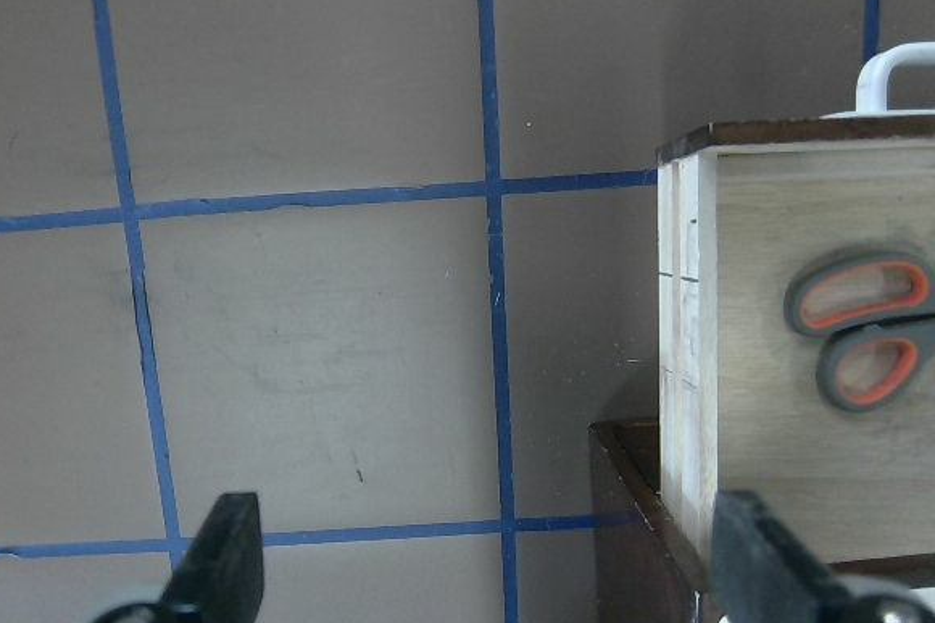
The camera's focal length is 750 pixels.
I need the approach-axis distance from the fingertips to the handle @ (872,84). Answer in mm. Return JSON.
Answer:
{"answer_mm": 204}
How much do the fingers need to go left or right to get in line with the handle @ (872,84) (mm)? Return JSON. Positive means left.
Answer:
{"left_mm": -180}
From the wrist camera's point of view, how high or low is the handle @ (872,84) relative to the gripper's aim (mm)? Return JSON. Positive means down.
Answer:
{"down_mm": -103}
